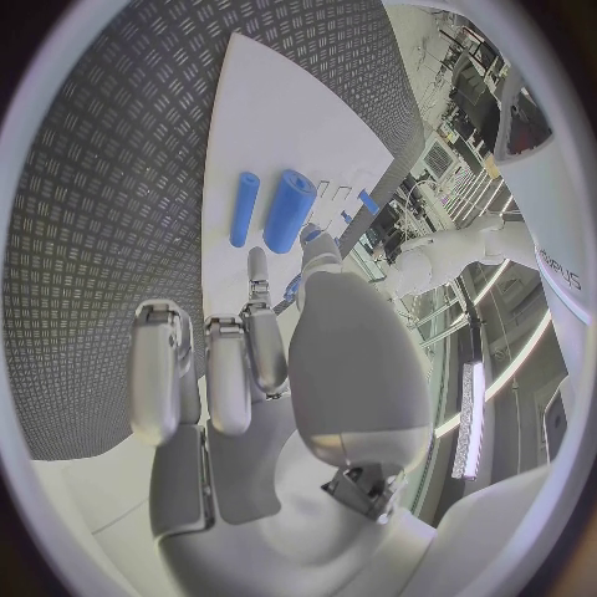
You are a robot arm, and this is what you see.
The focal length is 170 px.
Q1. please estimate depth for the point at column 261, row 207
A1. about 5.7 inches

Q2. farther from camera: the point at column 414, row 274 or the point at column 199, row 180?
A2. the point at column 414, row 274

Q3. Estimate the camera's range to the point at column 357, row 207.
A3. about 13.5 inches

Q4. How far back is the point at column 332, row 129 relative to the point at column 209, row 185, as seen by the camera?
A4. about 1.1 inches

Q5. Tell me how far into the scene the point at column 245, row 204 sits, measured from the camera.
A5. about 4.2 inches

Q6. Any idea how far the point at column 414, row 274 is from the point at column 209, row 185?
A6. about 18.7 inches

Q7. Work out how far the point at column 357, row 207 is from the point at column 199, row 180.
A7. about 13.6 inches

